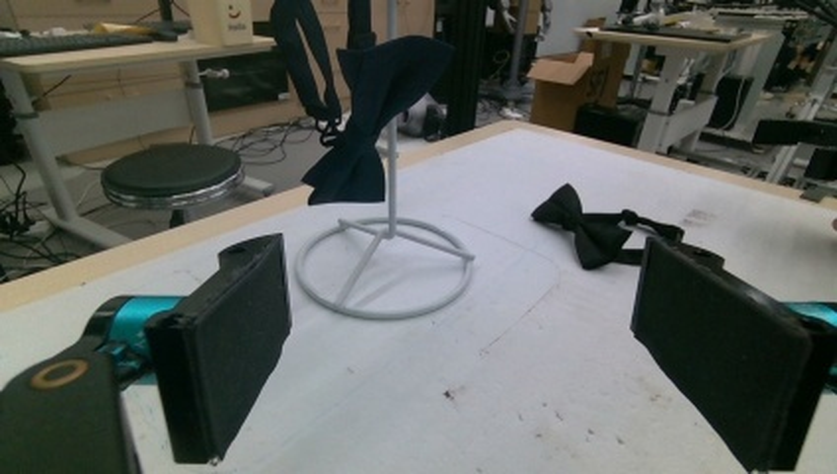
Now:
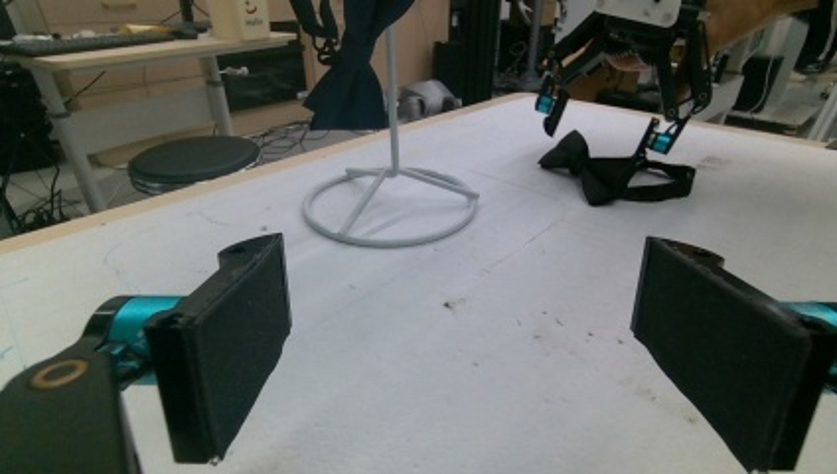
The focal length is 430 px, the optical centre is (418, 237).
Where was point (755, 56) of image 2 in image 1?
[727, 76]
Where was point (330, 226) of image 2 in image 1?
[325, 292]
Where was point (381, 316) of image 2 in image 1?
[382, 409]
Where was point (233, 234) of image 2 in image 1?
hidden
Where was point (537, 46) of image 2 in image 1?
[520, 55]
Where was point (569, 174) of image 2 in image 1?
[561, 230]
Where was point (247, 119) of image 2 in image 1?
[227, 119]
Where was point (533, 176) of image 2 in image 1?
[527, 231]
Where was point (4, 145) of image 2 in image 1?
out of view
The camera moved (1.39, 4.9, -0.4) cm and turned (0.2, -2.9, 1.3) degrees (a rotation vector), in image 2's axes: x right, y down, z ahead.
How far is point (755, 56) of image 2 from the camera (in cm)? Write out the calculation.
In image 1: (727, 76)
Lens distortion: small
Without the rotation = (727, 76) rotated by (-0.2, 2.9, -1.3) degrees = (757, 64)
Shift in y = 64 - 56 = 8 px, too small to triangulate
Depth by eye ~ 261.3 cm
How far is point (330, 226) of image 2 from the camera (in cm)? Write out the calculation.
In image 1: (325, 292)
Lens distortion: small
Without the rotation = (325, 292) rotated by (-0.2, 2.9, -1.3) degrees = (349, 295)
Shift in y = 295 - 226 = 69 px
Pixels from centre = 295 - 237 = 58 px
Depth = (focal length * move down - pixels from centre * move ahead) / shift = (430 * 4.9 - 58 * (-0.4)) / 69 = (2107 - (-23.2)) / 69 = 2130.2 / 69 = 30.9 cm
